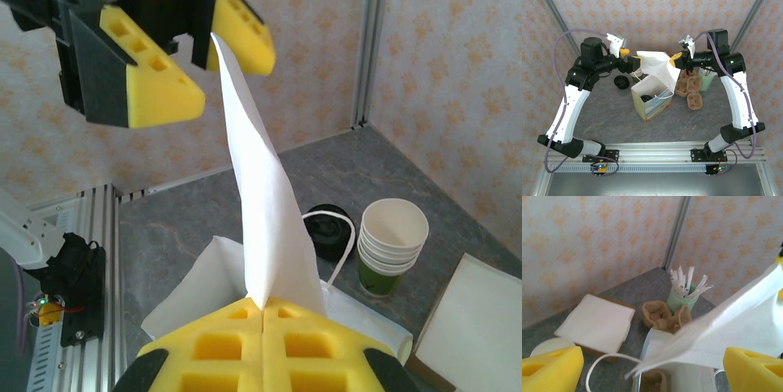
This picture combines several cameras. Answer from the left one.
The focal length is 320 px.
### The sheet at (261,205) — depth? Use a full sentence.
Judging by eye, the sheet at (261,205) is 93 millimeters from the camera.

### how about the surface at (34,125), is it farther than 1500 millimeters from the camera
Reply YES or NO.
NO

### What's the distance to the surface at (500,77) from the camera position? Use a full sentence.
The surface at (500,77) sits 515 millimeters from the camera.

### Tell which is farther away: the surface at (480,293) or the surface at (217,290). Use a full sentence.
Looking at the surface at (480,293) and the surface at (217,290), the one further back is the surface at (480,293).

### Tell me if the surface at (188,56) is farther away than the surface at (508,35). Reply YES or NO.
YES

